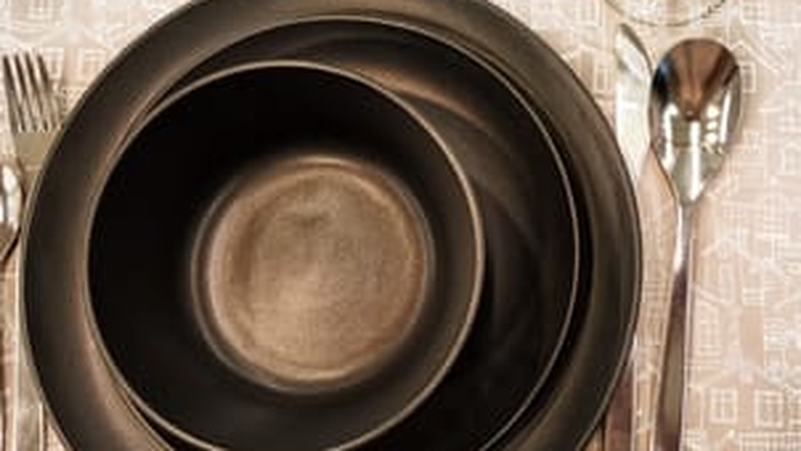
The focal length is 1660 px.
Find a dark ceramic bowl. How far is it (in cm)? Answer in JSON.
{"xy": [285, 263], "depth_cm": 73.3}
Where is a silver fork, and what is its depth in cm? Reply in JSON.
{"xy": [33, 147], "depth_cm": 76.1}
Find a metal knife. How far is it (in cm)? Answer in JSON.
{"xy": [637, 163], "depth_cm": 75.7}
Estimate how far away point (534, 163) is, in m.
0.694
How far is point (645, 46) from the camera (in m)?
0.773
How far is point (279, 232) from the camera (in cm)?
73.7
